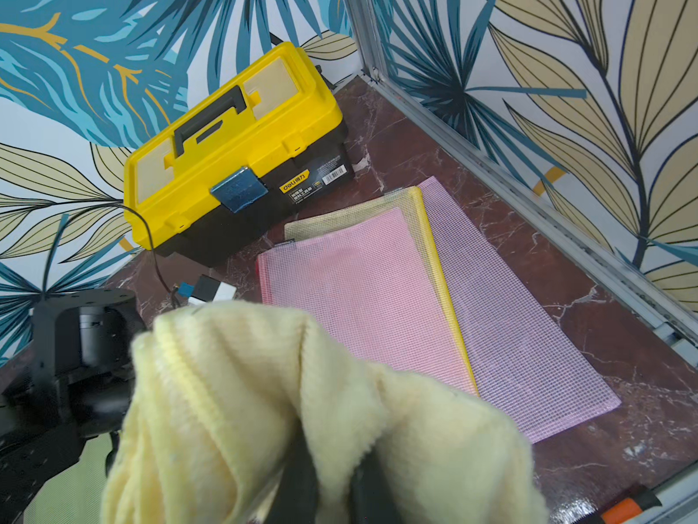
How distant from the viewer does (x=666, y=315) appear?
0.36 meters

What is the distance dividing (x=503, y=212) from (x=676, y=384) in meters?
0.24

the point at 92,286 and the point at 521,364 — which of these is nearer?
the point at 521,364

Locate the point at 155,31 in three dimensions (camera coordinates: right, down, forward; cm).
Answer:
(-31.7, -35.0, 45.4)

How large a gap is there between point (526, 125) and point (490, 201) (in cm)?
10.0

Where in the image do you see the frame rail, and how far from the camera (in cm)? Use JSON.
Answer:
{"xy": [554, 232], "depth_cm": 41.5}

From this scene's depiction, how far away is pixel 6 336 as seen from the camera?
2.172 feet

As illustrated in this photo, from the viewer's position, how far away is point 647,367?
0.33 meters

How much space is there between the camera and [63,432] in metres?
0.23

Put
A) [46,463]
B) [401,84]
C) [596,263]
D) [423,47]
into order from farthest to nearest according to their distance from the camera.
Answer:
1. [401,84]
2. [423,47]
3. [596,263]
4. [46,463]

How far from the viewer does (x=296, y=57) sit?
413 mm

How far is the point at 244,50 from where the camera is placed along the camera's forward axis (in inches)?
21.09

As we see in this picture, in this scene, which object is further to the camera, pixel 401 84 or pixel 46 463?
pixel 401 84

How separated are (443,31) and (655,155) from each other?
29.6cm

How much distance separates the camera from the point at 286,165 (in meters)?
0.43

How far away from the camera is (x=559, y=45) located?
292 mm

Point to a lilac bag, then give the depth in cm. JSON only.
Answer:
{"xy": [521, 317], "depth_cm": 38.0}

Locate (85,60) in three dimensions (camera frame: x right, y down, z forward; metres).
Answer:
(-0.417, -0.298, 0.433)

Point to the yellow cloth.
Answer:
(281, 385)

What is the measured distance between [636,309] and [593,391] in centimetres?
11.2
